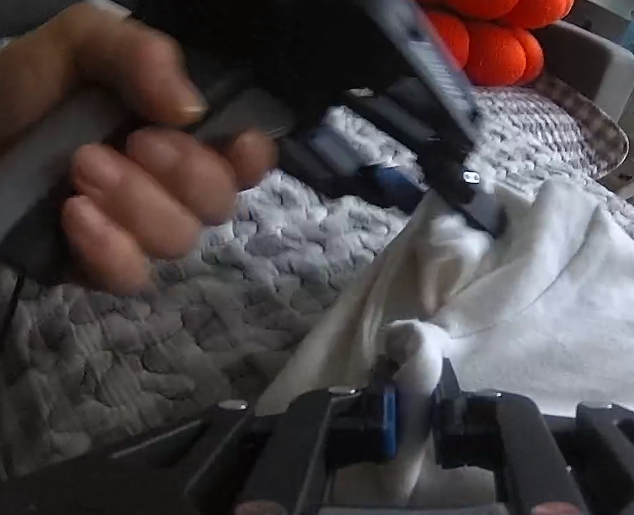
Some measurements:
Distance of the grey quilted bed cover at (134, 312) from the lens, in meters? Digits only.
0.209
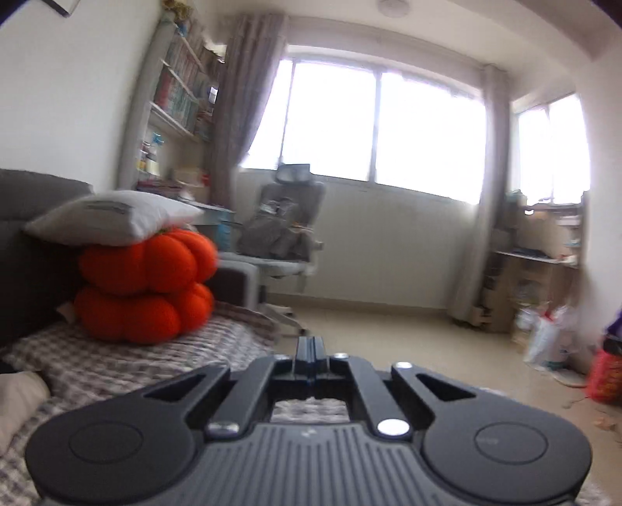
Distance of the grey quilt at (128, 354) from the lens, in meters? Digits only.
0.480
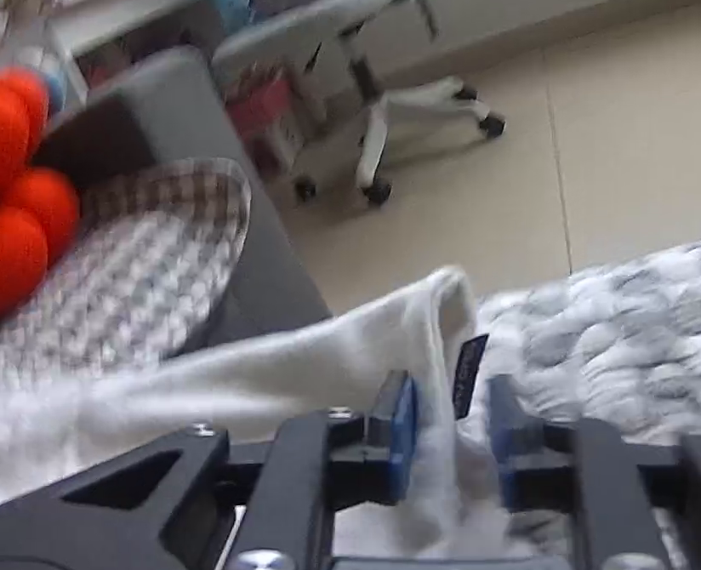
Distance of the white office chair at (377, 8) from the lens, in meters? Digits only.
1.258
